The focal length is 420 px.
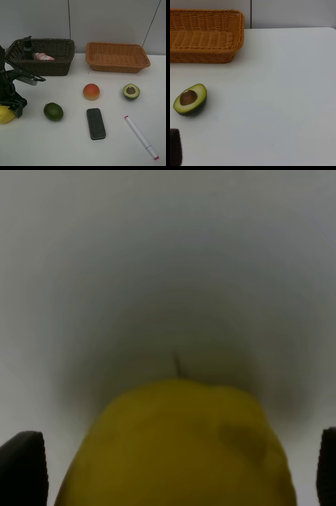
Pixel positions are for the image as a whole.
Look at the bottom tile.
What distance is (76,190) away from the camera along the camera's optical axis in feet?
0.335

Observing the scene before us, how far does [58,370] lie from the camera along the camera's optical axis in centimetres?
12.4

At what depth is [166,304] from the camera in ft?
0.372

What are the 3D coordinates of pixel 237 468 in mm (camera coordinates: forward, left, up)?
(99, -16, -30)

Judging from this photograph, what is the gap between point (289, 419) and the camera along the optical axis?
128mm

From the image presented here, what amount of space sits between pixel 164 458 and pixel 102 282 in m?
0.047

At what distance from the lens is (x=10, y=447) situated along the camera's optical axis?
0.337 feet

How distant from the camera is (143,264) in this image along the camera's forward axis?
109 millimetres

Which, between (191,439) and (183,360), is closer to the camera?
(191,439)

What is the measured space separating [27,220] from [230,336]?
60 mm

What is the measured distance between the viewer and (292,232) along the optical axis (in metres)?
0.104

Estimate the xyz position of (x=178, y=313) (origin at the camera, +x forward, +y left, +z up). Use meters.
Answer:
(0.114, -0.003, 0.007)

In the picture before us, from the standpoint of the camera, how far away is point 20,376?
0.410 feet

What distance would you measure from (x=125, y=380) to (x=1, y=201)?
5.7 centimetres

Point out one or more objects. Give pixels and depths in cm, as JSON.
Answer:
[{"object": "lemon", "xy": [180, 451], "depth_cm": 9.8}]

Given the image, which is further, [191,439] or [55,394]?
[55,394]
